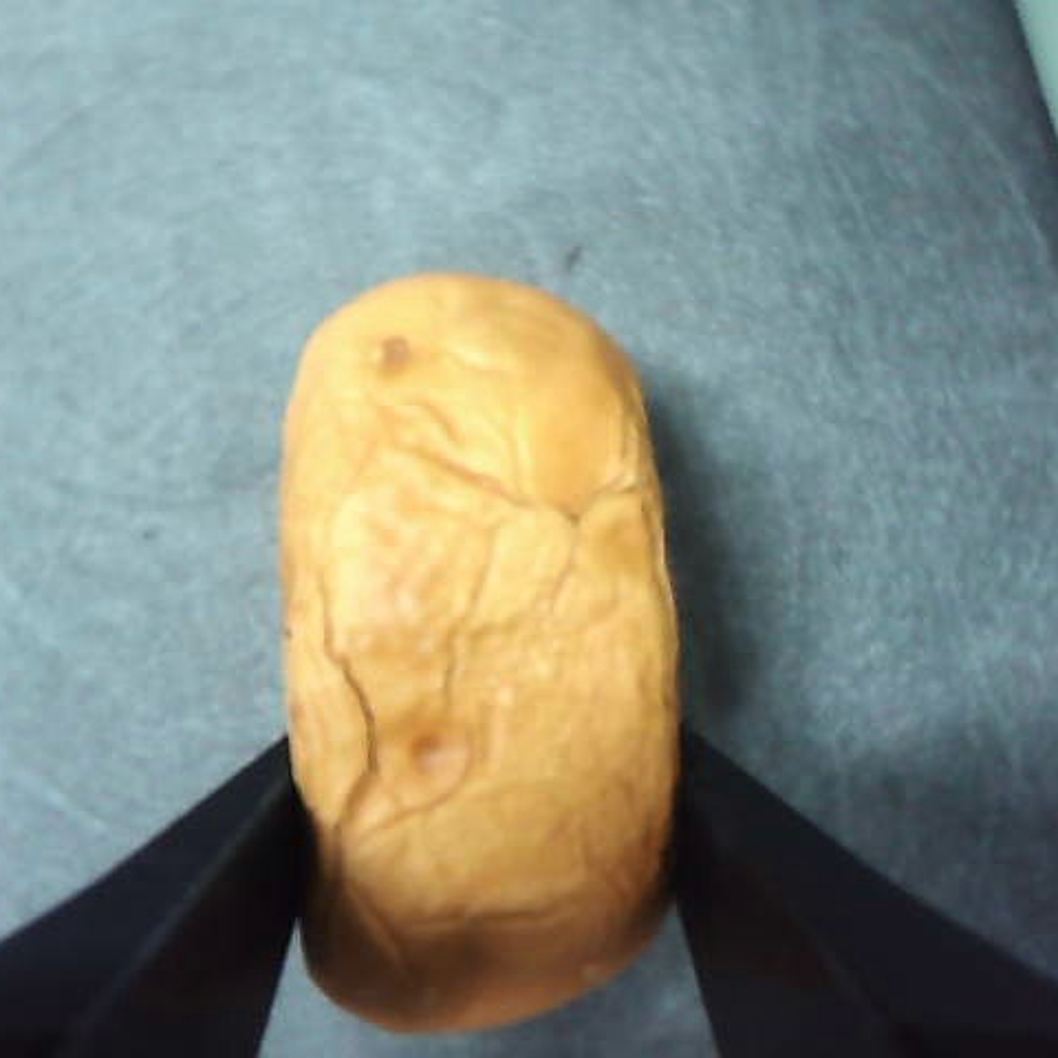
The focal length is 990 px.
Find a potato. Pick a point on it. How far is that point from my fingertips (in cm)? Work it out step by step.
Where the fingertips would meet: at (490, 764), depth ≈ 12.3 cm
Potato: at (477, 640), depth ≈ 9.9 cm
Forward = object depth − fingertip depth = 9.9 − 12.3 = -2.4 cm
Right of the fingertips ≈ -0.2 cm
Down from the fingertips ≈ -1.8 cm
Distance = √(forward² + right² + down²) = √((-2.4)² + (-0.2)² + (-1.8)²) = 3.0 cm
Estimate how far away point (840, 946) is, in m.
0.075
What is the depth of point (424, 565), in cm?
10.0
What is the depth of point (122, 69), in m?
0.173
